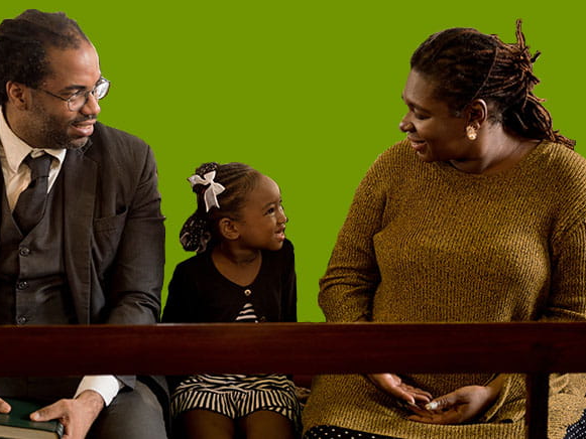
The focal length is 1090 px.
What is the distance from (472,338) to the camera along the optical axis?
2.56m

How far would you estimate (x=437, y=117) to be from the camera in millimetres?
3099

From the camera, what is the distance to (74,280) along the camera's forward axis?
318cm

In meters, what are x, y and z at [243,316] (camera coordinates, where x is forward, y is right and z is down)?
(3.46, -0.16, 0.31)

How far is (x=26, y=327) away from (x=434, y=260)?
125 centimetres

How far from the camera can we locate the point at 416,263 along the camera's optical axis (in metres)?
3.19

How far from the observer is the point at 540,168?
3177 millimetres

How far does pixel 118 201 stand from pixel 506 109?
1181 mm

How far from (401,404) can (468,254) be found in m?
0.47

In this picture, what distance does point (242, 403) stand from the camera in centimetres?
328

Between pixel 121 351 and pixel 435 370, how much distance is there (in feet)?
2.40

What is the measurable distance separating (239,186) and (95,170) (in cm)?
49

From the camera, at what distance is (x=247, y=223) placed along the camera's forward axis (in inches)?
137

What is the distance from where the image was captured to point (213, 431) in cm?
323

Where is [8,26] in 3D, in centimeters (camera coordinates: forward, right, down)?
(314, -83, -56)

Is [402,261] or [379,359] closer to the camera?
[379,359]

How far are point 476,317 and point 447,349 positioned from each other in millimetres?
641

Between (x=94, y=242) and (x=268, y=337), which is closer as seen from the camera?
(x=268, y=337)

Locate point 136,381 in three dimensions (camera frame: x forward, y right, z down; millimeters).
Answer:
(3249, -468, 484)

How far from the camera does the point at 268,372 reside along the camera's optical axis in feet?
8.30

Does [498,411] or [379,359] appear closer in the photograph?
[379,359]
